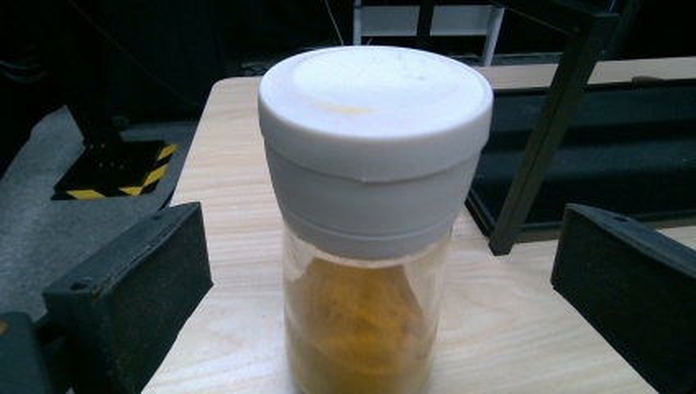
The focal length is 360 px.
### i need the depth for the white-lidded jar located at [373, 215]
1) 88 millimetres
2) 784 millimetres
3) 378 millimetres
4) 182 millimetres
1

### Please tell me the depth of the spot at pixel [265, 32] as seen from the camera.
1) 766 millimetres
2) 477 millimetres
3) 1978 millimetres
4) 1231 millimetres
3

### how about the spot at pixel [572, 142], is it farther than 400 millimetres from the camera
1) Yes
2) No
2

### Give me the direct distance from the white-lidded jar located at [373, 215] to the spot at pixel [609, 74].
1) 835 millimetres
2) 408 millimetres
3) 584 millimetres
3

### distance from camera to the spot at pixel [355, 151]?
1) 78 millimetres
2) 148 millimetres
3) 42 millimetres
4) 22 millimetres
1

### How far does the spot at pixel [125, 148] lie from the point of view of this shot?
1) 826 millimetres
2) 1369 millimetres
2

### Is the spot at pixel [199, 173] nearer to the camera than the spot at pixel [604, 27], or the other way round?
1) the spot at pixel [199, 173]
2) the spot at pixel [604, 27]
2

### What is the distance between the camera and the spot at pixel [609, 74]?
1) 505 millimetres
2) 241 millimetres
1

